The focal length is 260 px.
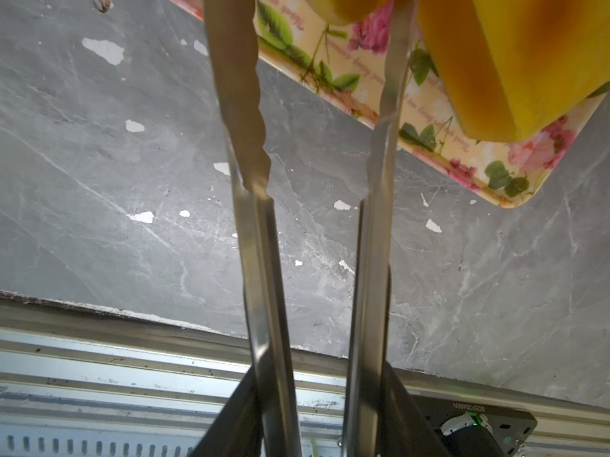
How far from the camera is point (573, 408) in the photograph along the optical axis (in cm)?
31.6

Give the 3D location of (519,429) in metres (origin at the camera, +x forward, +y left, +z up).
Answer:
(0.295, -0.255, -0.224)

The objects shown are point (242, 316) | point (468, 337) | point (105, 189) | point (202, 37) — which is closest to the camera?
point (202, 37)

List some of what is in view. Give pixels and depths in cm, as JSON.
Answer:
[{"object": "smooth golden slab", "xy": [514, 68], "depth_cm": 12.3}]

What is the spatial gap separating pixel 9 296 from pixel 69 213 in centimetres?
7.7

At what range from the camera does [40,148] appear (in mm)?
165

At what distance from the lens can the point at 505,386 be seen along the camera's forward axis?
0.28m

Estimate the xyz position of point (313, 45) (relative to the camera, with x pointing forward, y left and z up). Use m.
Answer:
(0.157, -0.006, 0.104)

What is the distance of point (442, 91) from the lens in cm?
17.1

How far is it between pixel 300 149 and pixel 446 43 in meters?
0.10

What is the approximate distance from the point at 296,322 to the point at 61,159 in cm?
19.3

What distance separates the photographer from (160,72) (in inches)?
6.22

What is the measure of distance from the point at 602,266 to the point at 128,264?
0.42 meters

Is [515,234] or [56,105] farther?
[515,234]

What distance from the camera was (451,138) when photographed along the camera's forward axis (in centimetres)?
18.3

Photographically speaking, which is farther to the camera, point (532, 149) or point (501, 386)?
point (501, 386)

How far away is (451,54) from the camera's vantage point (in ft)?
0.46

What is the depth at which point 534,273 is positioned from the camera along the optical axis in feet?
0.77
